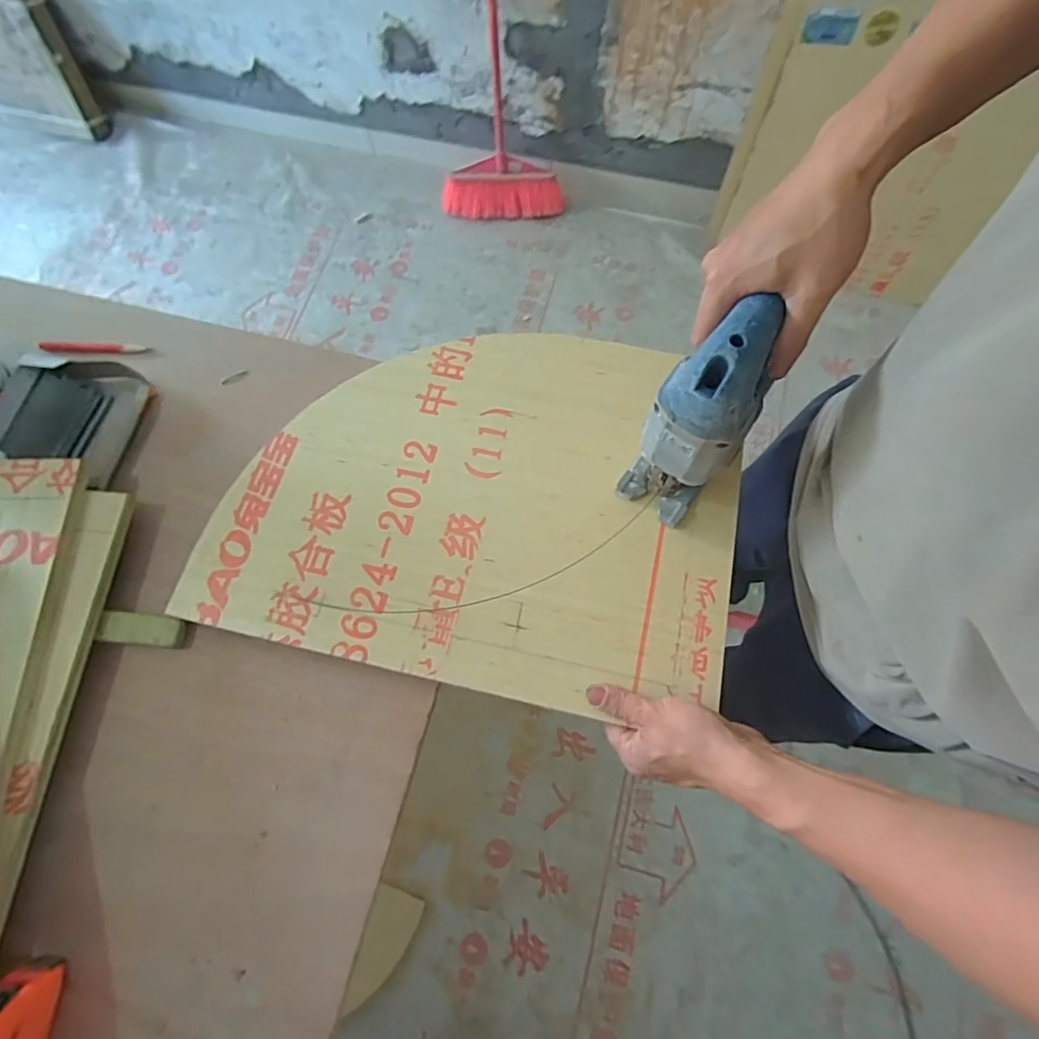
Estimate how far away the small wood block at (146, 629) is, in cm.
50.3
